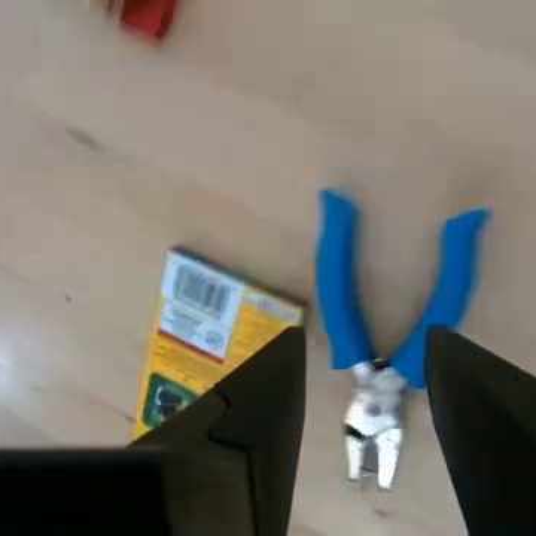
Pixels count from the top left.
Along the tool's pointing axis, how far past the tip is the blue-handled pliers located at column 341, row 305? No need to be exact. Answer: Approximately 9 centimetres
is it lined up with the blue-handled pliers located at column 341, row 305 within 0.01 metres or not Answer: No
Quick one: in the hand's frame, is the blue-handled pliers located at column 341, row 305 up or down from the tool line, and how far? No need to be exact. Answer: 3 centimetres down
